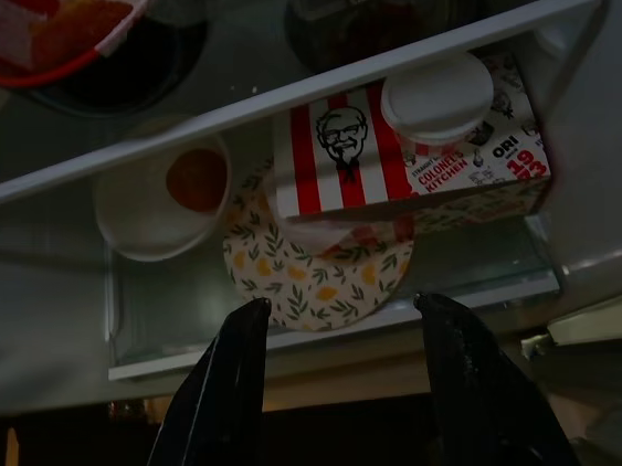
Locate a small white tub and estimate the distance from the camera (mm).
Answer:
(436, 96), 293 mm

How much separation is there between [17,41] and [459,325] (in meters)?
0.247

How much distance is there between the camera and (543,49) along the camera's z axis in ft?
0.838

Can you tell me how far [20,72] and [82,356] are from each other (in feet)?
1.008

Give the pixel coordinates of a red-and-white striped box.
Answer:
(392, 158)

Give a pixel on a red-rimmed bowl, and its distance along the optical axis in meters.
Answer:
(55, 36), 0.222 meters

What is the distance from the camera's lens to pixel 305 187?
1.055 feet

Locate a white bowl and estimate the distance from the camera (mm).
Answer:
[161, 202], 463 mm

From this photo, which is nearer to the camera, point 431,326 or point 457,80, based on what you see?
point 431,326

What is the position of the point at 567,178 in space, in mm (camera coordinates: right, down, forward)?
(163, -35, 286)

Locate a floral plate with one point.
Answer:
[315, 275]

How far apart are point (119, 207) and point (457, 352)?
43.6cm

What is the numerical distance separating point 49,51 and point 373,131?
0.203 metres

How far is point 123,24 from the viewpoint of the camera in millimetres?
168

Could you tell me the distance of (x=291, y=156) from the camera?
1.094ft

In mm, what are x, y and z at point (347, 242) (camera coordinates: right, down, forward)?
(29, 8, 358)

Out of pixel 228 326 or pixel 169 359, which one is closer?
pixel 228 326

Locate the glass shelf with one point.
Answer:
(172, 296)

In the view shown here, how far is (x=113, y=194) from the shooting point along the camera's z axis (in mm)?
456

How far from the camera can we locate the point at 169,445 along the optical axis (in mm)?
69

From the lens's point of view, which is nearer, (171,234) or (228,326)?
(228,326)

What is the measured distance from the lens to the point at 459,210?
1.073 feet

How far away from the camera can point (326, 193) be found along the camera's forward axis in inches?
12.42
